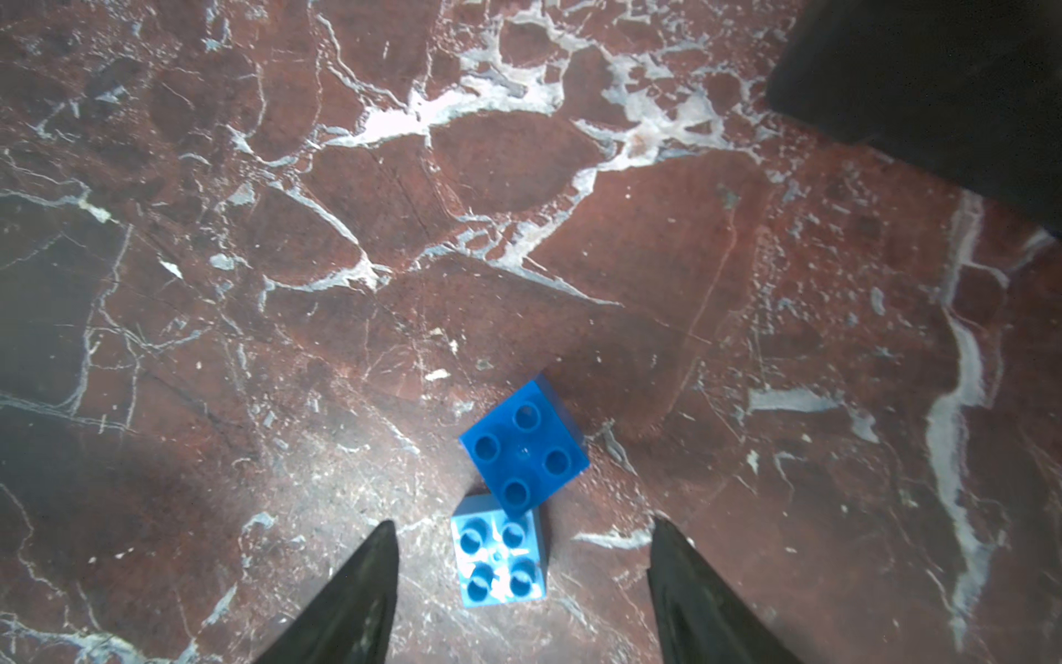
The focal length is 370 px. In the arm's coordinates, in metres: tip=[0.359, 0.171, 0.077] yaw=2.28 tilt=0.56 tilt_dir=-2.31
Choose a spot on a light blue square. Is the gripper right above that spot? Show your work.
Light blue square: pixel (497, 555)
Where the gripper would land: (531, 499)
Gap right in the picture: about -0.014 m
Gap up in the picture: about -0.027 m
Picture right, in the arm's axes = (cos(yaw), sin(yaw)) = (cos(2.28), sin(2.28)) = (-0.651, 0.759)
Picture up, in the arm's axes = (-sin(yaw), cos(yaw)) = (-0.759, -0.651)
Move = gap right * picture right + gap up * picture up = -0.014 * (-0.651, 0.759) + (-0.027) * (-0.759, -0.651) = (0.030, 0.007) m
Goal = tip + move = (0.359, 0.171) + (0.030, 0.007) = (0.389, 0.178) m
Distance to move = sqrt(0.030^2 + 0.007^2) = 0.031 m
Lined up (within 0.02 m)? 0.031 >= 0.02, so no
